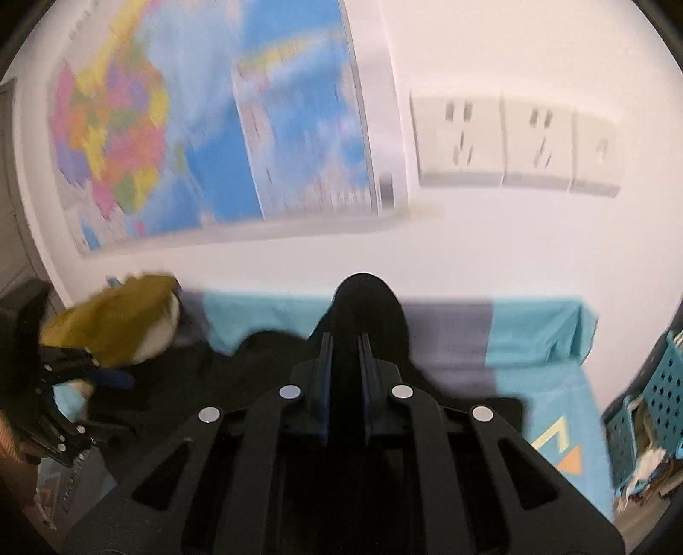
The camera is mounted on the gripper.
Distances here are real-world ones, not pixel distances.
Query: Find the distance between pixel x=430, y=267 and pixel x=505, y=259.
Result: The direct distance between pixel x=430, y=267 and pixel x=505, y=259 works out to 8.3 centimeters.
Query: Find the distance between pixel x=502, y=197 and pixel x=267, y=109.
Result: The direct distance between pixel x=502, y=197 and pixel x=267, y=109 works out to 24.7 centimeters.
Query: Find the distance between pixel x=487, y=189 and pixel x=391, y=116.
Result: The direct distance between pixel x=487, y=189 and pixel x=391, y=116 works out to 11.0 centimeters.
Query: How far into the scene is pixel x=430, y=267, counting from the camera?
Result: Along the camera's viewing axis, pixel x=430, y=267 is 26.9 centimeters out.
Query: Tell me how far into the scene pixel x=272, y=264 sits, measured from the camera.
Result: The distance between the lens and pixel x=272, y=264 is 32.2 centimeters.
Query: Range to pixel x=505, y=259?
Result: Seen from the camera, pixel x=505, y=259 lies at a depth of 23.9 centimeters.
